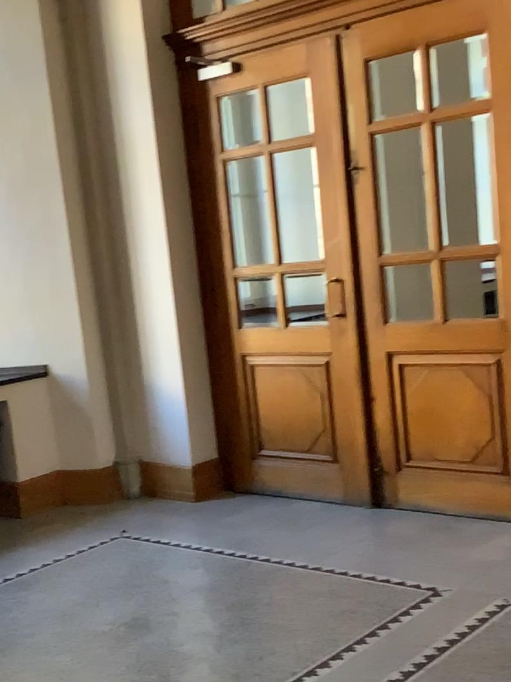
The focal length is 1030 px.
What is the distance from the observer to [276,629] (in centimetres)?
418

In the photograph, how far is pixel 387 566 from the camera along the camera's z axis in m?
4.81

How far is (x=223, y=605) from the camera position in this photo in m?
4.52

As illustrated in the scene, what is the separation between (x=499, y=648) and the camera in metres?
3.78
